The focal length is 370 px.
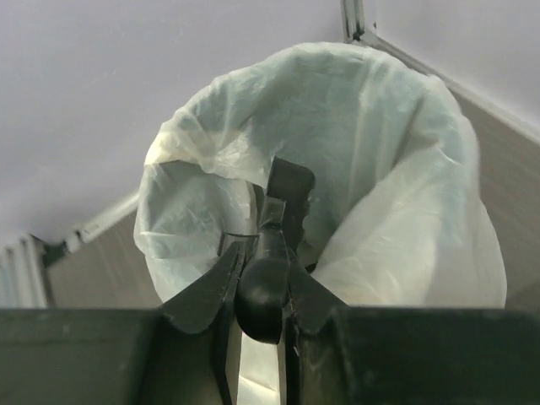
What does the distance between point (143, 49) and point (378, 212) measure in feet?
1.555

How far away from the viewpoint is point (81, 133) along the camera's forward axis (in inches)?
22.80

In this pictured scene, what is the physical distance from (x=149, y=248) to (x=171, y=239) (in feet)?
0.063

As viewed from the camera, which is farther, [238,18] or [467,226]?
[238,18]

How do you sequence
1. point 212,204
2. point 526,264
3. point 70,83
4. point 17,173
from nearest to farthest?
1. point 212,204
2. point 526,264
3. point 70,83
4. point 17,173

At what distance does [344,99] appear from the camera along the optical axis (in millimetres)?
302

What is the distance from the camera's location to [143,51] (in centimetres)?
54.6

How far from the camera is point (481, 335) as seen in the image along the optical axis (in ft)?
0.108

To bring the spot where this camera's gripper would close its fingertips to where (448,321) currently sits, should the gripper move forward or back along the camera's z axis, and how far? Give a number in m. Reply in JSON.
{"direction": "back", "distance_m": 0.115}

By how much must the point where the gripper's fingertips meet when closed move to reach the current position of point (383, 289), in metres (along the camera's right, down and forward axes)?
(0.061, 0.023, 0.032)

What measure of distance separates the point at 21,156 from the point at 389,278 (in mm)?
585

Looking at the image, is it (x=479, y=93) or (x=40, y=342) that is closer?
(x=40, y=342)

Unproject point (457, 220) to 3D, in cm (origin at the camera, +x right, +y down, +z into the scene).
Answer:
(10.5, 1.0, 20.3)

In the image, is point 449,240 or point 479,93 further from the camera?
point 479,93

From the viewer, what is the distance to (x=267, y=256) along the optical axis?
0.364ft

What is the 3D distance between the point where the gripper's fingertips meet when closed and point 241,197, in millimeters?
200

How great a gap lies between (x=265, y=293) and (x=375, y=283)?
0.337ft

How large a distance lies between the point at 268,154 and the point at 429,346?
0.330 metres

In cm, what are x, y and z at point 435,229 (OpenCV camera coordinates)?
(8.9, 1.4, 19.6)

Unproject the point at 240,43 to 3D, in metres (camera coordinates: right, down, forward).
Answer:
(-0.050, -0.271, 0.623)

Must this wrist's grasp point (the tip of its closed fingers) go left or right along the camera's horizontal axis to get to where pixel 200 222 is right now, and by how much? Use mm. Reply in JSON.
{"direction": "left", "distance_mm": 56}

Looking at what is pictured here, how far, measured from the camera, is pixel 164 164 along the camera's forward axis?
0.295 meters

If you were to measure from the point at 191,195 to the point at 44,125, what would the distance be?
36.7cm

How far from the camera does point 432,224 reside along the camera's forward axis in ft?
0.645

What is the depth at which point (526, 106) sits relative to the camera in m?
0.491

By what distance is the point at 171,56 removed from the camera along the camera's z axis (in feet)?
1.887

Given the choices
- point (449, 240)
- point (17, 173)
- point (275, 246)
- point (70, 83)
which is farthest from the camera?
point (17, 173)
